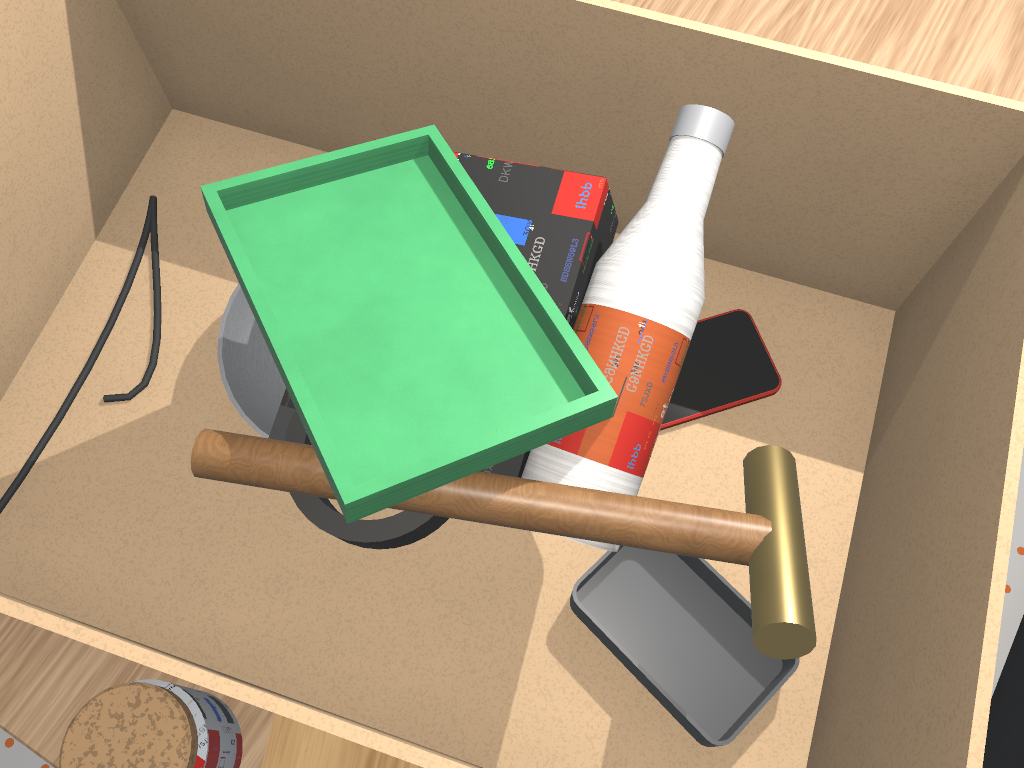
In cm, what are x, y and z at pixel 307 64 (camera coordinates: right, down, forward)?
(-14.2, -22.2, 64.3)

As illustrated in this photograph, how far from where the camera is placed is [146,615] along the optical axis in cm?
59.7

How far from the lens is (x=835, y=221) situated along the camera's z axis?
2.001ft

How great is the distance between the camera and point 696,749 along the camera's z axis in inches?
22.22

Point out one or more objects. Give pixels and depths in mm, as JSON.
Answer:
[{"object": "bottle", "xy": [643, 315], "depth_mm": 457}]

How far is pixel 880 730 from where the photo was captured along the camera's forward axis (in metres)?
0.460

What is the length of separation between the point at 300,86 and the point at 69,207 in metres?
0.187

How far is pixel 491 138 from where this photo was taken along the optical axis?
2.135ft

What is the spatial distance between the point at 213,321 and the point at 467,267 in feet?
0.870

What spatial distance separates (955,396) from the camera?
19.62 inches

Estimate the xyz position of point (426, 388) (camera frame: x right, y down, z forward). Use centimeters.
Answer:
(-4.2, 0.2, 45.2)

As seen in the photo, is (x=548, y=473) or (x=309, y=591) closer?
(x=548, y=473)

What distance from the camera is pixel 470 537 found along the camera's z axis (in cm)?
61.6

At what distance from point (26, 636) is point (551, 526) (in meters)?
0.378

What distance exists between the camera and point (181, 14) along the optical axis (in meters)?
0.639

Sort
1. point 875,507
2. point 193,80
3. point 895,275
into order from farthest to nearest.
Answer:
point 193,80 > point 895,275 > point 875,507

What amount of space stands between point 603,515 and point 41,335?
0.465m

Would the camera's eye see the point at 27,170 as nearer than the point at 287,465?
No
